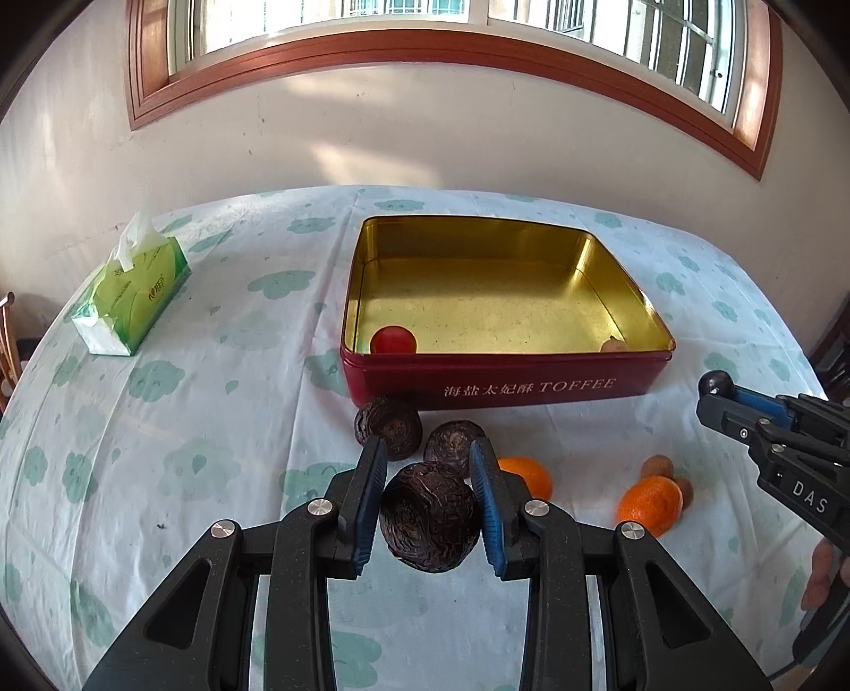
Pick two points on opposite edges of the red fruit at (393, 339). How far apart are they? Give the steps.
Actual size ≈ 2.9 cm
Edges: (371, 339), (415, 339)
Size in the image = 415 − 371 = 44 px
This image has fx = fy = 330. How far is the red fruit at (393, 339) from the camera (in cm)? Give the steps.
Distance = focal length × actual size ÷ size in the image = 330 × 2.9 ÷ 44 = 21.8 cm
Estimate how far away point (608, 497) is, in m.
0.169
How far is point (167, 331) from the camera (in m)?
0.243
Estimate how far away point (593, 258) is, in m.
0.300
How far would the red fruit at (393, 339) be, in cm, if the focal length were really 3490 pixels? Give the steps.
Distance = focal length × actual size ÷ size in the image = 3490 × 2.9 ÷ 44 = 230.0 cm
